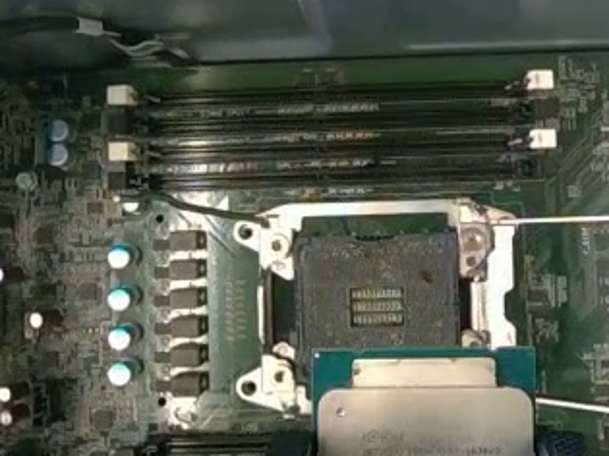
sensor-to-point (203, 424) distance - 28.7 cm.
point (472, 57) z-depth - 27.3 cm.
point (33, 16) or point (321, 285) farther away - Point (321, 285).
